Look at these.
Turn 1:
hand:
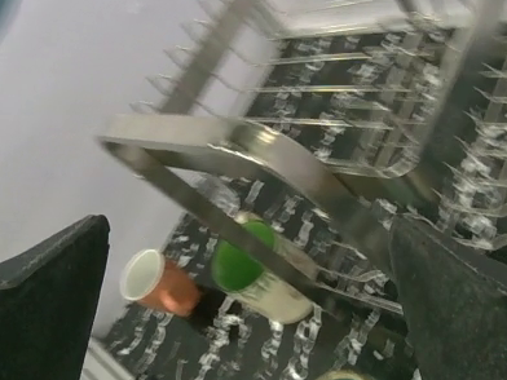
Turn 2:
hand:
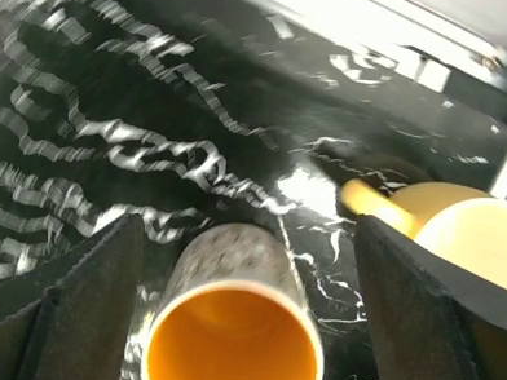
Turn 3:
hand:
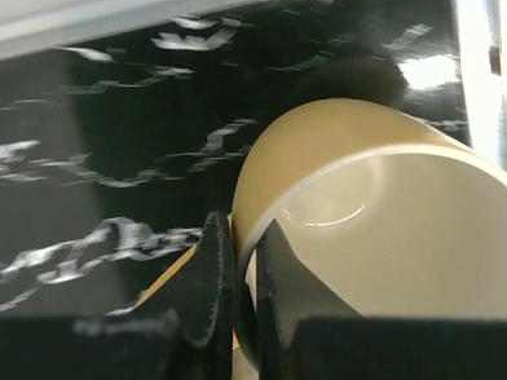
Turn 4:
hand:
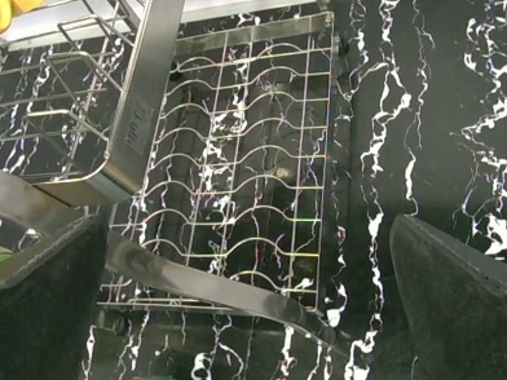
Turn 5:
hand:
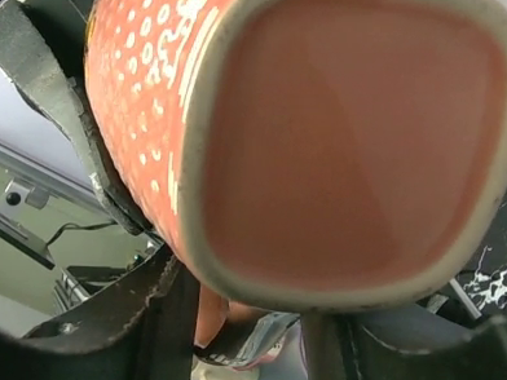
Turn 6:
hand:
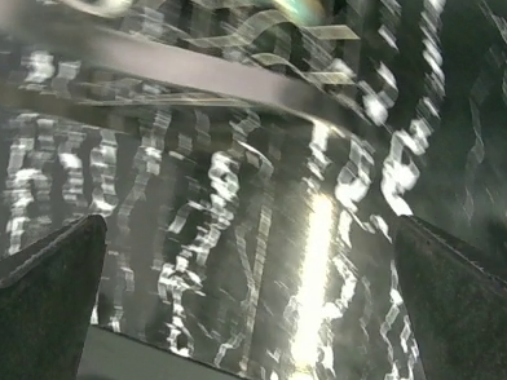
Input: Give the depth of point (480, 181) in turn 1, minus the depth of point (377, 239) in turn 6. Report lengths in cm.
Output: 20 cm.
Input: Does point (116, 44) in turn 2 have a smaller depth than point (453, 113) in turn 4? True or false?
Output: True.
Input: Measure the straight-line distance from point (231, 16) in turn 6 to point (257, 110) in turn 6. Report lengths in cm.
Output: Approx. 10 cm.
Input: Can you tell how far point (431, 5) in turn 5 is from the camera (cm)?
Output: Approx. 6 cm.
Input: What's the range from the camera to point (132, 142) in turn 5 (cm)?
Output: Approx. 8 cm.
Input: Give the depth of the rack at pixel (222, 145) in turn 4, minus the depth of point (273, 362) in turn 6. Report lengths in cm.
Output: 22 cm.
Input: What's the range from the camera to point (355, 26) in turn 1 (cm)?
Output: Approx. 94 cm.
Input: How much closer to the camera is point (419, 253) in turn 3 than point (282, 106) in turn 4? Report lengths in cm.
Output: 49 cm.
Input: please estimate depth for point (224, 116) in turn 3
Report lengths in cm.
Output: Approx. 26 cm.
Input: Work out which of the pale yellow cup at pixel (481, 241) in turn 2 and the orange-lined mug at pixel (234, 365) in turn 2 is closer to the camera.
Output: The pale yellow cup.
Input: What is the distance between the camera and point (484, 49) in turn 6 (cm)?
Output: Approx. 38 cm.
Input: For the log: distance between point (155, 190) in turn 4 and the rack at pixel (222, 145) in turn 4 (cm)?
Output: Approx. 11 cm.
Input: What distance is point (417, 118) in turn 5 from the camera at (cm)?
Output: Approx. 7 cm.
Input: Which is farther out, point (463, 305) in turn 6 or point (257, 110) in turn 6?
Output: Point (257, 110) in turn 6.
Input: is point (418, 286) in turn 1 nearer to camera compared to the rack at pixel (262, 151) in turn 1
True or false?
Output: True.
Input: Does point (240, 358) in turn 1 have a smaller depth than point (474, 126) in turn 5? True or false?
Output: False.
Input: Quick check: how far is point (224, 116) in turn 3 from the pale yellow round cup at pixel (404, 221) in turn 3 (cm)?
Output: Approx. 11 cm.
